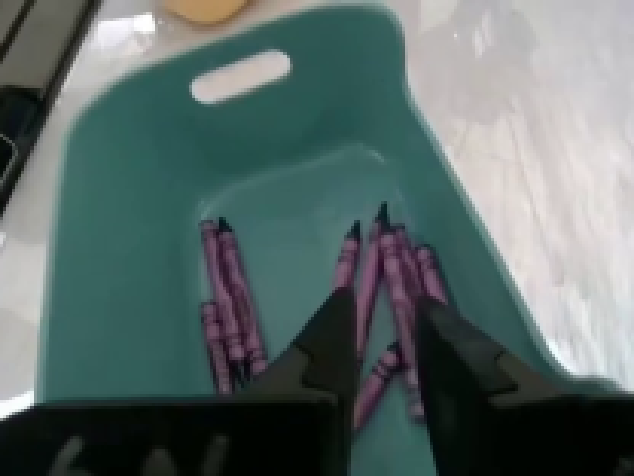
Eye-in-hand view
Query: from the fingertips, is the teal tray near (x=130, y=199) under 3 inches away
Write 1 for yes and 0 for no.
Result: 0
